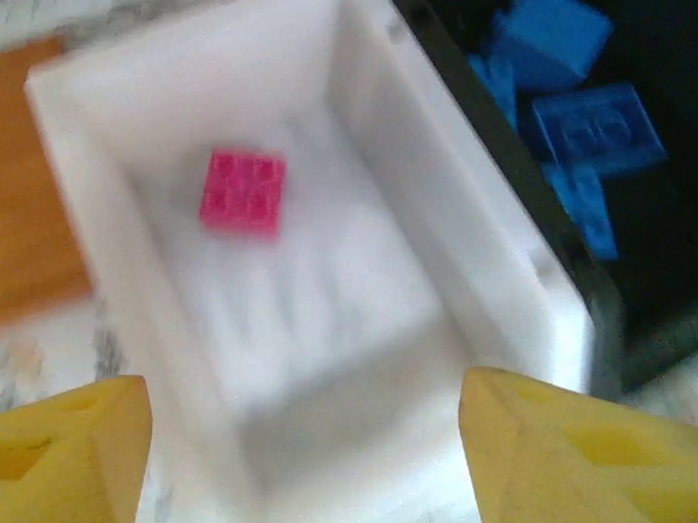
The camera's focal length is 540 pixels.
**Splitting the image with a vertical line between the small blue brick near [598, 128] and the pink lego near [242, 182], is the pink lego near [242, 182] in the right or left part?**
Left

**From the camera's view, the space between the small blue brick near [598, 128] and the pink lego near [242, 182] lies on which side of the small blue brick near [598, 128], left or right?**
Left

